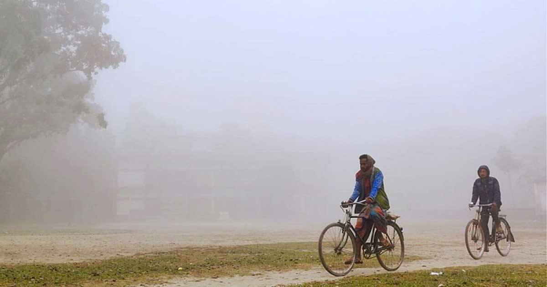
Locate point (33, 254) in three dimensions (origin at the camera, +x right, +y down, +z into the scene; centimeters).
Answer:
(-574, 266, 1158)

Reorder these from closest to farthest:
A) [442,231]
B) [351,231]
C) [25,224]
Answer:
[351,231], [442,231], [25,224]

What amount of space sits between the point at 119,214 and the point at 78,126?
14761mm

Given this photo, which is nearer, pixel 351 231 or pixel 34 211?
pixel 351 231

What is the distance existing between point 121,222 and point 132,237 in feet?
124

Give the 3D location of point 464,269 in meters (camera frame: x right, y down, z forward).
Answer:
(3.28, 2.17, 8.34)

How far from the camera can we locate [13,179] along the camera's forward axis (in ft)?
123

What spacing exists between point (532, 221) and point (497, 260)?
43.4 meters

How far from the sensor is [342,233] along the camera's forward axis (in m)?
8.02

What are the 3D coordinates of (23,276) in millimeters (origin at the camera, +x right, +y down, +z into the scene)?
(-3866, 2054, 7496)

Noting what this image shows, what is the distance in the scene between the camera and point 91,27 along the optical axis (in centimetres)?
3850

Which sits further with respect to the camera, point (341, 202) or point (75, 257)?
point (75, 257)

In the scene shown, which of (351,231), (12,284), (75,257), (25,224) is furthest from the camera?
(25,224)

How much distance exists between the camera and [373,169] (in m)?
8.43

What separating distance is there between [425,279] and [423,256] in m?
4.84

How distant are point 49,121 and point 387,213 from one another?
3328 cm

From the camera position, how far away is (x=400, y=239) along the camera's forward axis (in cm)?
867

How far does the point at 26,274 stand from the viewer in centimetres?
769

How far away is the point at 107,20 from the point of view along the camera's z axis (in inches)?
1592

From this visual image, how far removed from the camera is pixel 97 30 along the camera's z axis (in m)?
38.6

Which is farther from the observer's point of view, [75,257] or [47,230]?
[47,230]

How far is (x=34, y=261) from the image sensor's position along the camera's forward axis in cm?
992

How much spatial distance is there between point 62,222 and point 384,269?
44.2 meters
